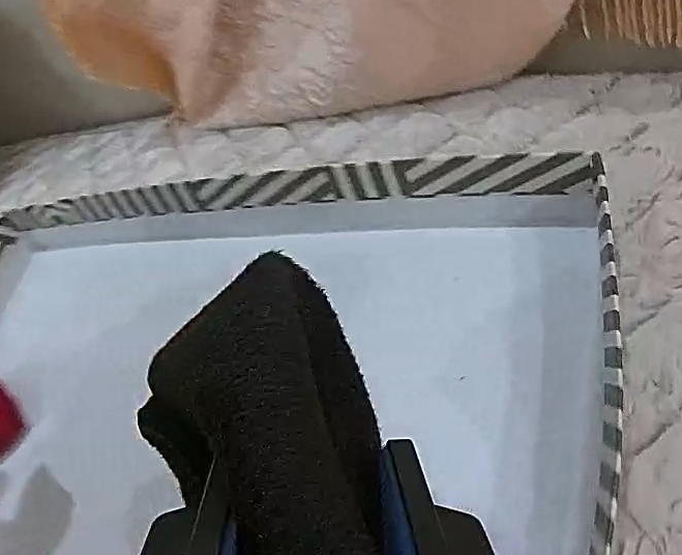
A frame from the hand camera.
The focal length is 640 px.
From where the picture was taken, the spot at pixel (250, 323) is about 12.5 cm away.
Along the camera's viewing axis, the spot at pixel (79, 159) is 44.5 cm out.
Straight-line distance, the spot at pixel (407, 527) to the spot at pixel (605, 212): 14.8 cm.
